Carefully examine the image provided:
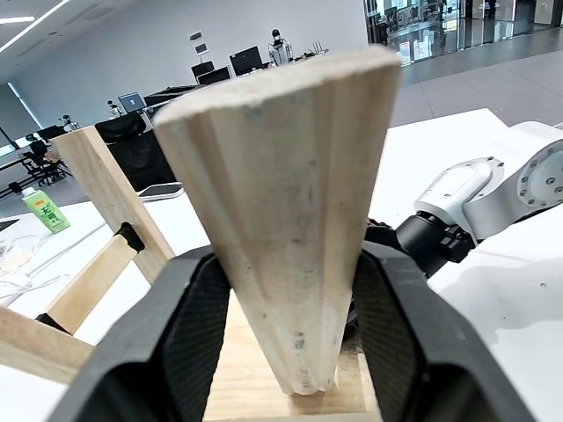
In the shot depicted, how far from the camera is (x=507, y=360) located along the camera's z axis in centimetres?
20.0

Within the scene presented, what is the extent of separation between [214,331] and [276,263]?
0.088 feet

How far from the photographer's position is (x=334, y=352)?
13.0 centimetres

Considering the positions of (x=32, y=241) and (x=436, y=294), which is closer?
(x=436, y=294)

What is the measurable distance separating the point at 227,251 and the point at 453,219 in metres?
0.195

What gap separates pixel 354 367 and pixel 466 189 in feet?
0.544

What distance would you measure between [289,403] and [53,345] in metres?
0.157

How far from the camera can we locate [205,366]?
7.0cm

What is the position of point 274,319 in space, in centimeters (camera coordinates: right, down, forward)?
(-0.5, 3.3, 9.8)

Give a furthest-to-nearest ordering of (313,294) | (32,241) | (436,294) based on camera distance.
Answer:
(32,241)
(313,294)
(436,294)

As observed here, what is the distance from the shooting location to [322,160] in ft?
0.198

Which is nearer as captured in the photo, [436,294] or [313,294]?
[436,294]

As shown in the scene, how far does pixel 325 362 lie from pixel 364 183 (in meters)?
0.101

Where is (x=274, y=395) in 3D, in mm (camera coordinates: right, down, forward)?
(-9, 127, 204)

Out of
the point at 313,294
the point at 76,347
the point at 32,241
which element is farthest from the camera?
the point at 32,241

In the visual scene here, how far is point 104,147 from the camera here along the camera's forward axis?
0.693 feet

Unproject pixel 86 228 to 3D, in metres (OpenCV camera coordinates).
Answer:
(-0.554, -0.004, 0.737)

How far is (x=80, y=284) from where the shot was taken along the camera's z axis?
184 mm

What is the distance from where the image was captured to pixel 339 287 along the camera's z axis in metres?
0.090

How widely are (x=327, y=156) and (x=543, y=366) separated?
0.248 meters

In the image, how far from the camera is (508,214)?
20.0 cm

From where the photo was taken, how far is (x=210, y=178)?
6.3 cm
